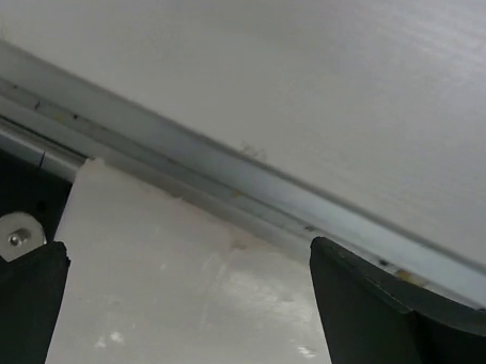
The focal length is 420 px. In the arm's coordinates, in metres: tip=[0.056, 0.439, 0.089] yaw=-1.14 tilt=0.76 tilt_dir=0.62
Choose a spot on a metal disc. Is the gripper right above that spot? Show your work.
Metal disc: pixel (19, 233)
Where the gripper would land: (213, 218)
Error right in the picture ~ -0.102 m
Error up in the picture ~ -0.009 m
Picture right, in the arm's axes = (cos(yaw), sin(yaw)) = (cos(-1.14), sin(-1.14)) = (0.418, -0.909)
Picture up, in the arm's axes = (-sin(yaw), cos(yaw)) = (0.909, 0.418)
Move = error right * picture right + error up * picture up = -0.102 * (0.418, -0.909) + (-0.009) * (0.909, 0.418) = (-0.051, 0.089) m
Goal = tip + move = (0.056, 0.439) + (-0.051, 0.089) = (0.005, 0.528) m
Length of the move = sqrt((-0.051)**2 + 0.089**2) = 0.103 m
Lined up (within 0.02 m)? 0.103 >= 0.02, so no
